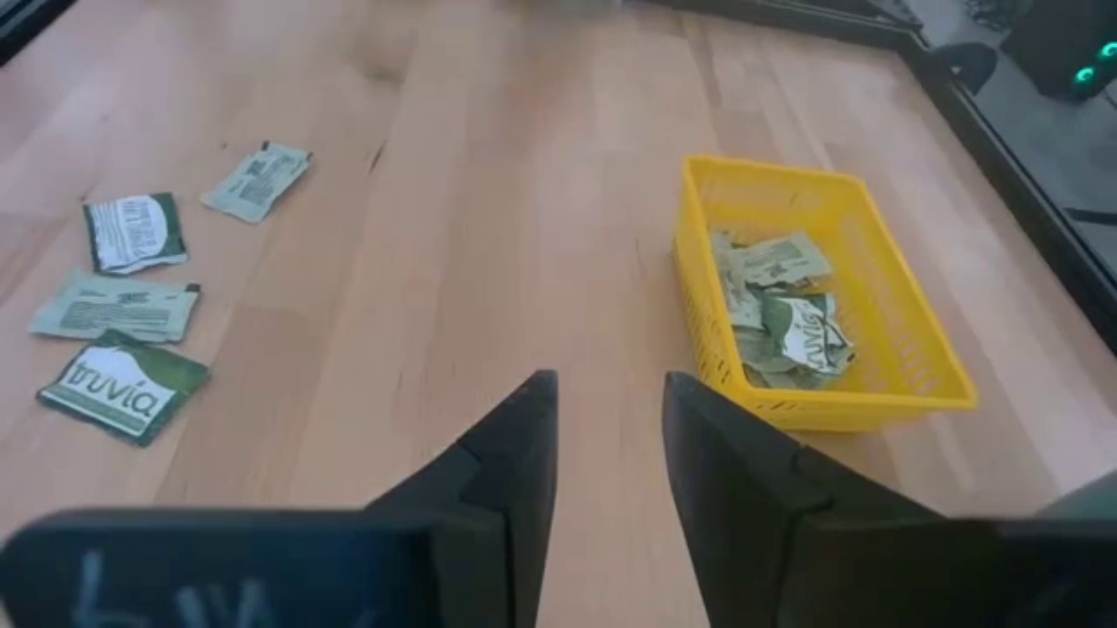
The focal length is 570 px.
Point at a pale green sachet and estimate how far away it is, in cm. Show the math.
Position in the image: (98, 304)
Edges: (50, 301), (187, 317)
Span in the image = sqrt((187 - 50)**2 + (317 - 301)**2) = 138 px
Actual span ~ 5.9 cm
Distance = focal length * actual span / span in the image = 570 * 5.9 / 138 = 24.4 cm
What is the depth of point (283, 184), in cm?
32.2
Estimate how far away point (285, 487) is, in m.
0.23
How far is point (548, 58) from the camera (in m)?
0.46
